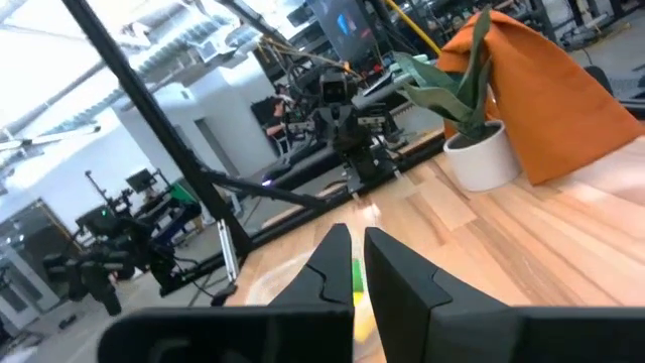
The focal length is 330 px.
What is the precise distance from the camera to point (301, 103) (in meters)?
0.61

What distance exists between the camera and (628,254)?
0.29 m

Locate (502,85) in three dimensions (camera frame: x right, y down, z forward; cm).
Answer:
(23.6, -12.9, 42.3)

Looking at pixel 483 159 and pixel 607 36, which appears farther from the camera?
pixel 607 36

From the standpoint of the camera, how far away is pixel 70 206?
4.06m

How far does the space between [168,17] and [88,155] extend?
2.06m

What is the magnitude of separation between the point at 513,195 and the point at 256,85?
196.37 inches

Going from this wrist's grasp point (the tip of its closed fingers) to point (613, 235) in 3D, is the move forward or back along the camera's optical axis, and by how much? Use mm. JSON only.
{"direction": "forward", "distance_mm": 201}

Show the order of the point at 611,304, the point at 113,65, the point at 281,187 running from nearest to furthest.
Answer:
1. the point at 611,304
2. the point at 113,65
3. the point at 281,187

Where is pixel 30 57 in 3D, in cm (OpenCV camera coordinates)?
(-334.1, -146.5, 375.9)

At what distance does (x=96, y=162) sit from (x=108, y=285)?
4195 millimetres

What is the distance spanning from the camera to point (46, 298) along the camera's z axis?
3.87m

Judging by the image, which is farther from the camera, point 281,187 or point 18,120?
point 18,120

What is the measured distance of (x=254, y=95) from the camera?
5.05 metres

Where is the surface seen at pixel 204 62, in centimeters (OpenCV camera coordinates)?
(-166.8, -176.1, 468.8)

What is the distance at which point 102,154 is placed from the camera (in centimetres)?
412.7

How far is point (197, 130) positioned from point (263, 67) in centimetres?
139.5

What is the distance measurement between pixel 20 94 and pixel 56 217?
4.924 ft

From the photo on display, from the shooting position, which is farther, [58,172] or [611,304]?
[58,172]

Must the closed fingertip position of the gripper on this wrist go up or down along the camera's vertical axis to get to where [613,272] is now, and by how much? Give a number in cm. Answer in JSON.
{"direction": "down", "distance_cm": 5.6}

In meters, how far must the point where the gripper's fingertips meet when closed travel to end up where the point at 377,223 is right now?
0.50

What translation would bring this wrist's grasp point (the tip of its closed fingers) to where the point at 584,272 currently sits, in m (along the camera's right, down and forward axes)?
(0.226, 0.060, 0.183)

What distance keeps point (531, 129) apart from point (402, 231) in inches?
8.93

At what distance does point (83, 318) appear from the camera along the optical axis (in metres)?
3.47

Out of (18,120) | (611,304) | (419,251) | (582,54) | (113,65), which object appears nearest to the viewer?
(611,304)

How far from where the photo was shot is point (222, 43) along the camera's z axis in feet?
15.31

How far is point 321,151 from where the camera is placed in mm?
1126
